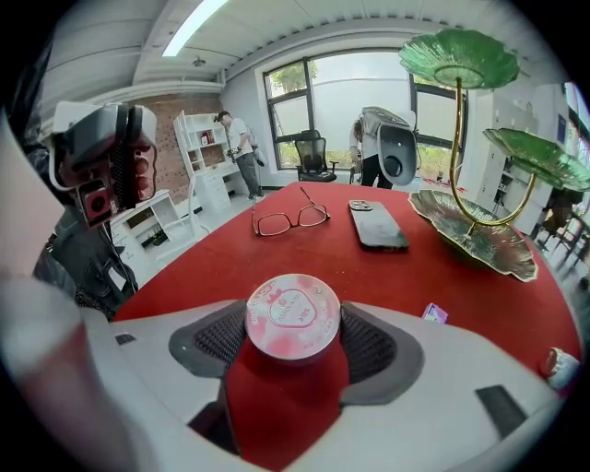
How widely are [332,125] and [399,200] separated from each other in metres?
2.63

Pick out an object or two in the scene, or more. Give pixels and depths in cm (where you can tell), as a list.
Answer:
- small purple packet (435, 313)
- phone (376, 225): 21.0 cm
- pink round tin (291, 312): 8.7 cm
- tiered green leaf dish stand (478, 242)

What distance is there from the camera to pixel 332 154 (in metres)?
2.40

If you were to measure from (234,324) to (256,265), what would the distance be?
106mm

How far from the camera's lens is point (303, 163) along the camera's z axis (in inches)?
87.82

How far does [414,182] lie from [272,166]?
274.9 cm

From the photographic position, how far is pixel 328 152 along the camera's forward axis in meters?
2.42

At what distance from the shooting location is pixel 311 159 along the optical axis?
7.223 feet

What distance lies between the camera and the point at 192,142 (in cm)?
202.7

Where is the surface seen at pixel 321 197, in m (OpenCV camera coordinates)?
(0.073, -0.095, 0.354)

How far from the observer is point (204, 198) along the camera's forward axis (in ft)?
8.13

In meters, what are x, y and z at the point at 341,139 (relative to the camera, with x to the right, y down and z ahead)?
(0.872, -1.713, 2.170)

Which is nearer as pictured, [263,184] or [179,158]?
[179,158]

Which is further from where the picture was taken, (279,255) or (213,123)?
(213,123)

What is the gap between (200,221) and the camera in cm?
230.1

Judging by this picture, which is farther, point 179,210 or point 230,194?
point 230,194

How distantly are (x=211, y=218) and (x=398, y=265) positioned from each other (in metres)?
2.72

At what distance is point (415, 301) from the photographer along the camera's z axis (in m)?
0.11
